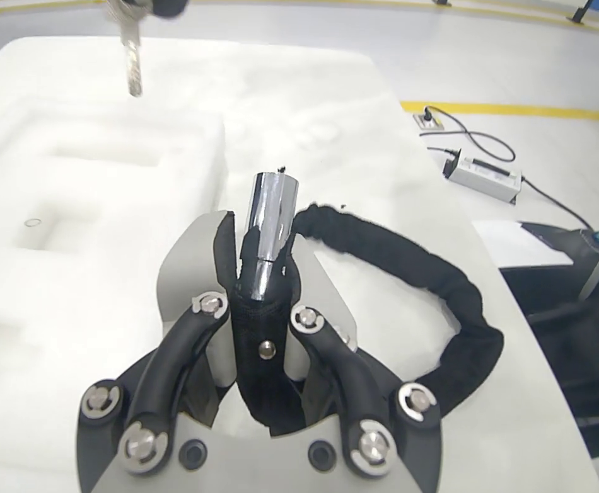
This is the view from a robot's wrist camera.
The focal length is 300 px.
What's the camera's distance to the key at (x=131, y=58)?
A: 27.8 cm
B: 15.4 cm
C: 8.5 cm
B
I'd like the distance from the camera to the white foam tray at (x=2, y=155).
A: 50.7 cm
B: 22.5 cm
C: 15.0 cm
D: 33.7 cm
B
Given the lock at (x=270, y=213) and point (x=236, y=102), return the one closer to the camera.
A: point (x=236, y=102)
B: the lock at (x=270, y=213)
B
I wonder if point (x=427, y=123) is further away from the camera than point (x=238, y=2).
A: Yes
B: No
B
Could you estimate how far point (x=297, y=34) is from the camera?
A: 198.7 cm
B: 126.1 cm
A
Measure how far point (x=297, y=34) and the white foam tray at (x=2, y=155) are from each other.
A: 1400.2 cm
B: 411.4 cm
C: 759.0 cm
D: 223.0 cm
D
which one is more distant point (x=424, y=419) or point (x=500, y=99)
A: point (x=500, y=99)
B: point (x=424, y=419)
A
Camera distance of point (x=389, y=24)?
A: 31.2 cm
B: 60.3 cm
C: 116.6 cm
D: 225.3 cm
D
